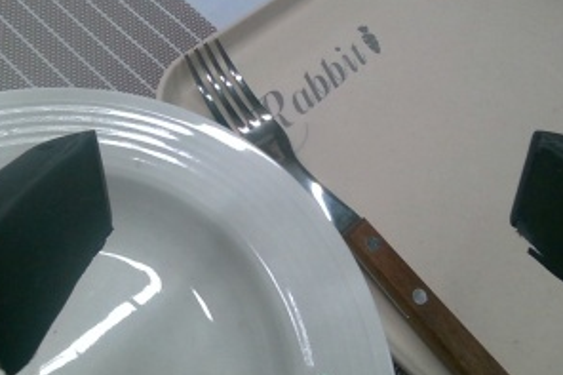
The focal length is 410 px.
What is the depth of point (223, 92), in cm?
19.9
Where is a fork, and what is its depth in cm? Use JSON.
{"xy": [236, 107], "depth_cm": 19.6}
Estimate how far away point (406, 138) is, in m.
0.206
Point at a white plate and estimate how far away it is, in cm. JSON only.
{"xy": [215, 320], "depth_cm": 15.0}
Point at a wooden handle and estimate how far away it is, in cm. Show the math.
Pixel: (444, 332)
Opposite edges: (423, 339), (451, 313)
Span in the image = sqrt((451 - 423)^2 + (339 - 313)^2) = 38 px
Physical span: about 1.5 cm
Distance from the camera = focal length * physical span / span in the image = 410 * 1.5 / 38 = 16.2 cm
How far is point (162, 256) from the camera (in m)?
0.154
